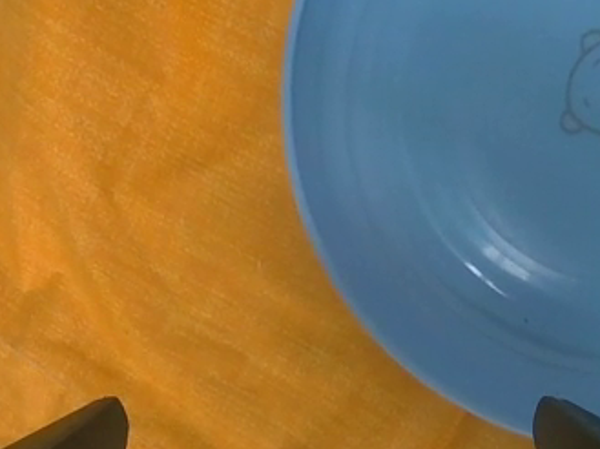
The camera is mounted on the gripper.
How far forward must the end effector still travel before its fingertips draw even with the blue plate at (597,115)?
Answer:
9.8 centimeters
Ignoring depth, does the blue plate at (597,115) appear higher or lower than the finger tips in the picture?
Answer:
higher
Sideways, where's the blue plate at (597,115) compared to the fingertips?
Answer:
7.9 centimeters to the right
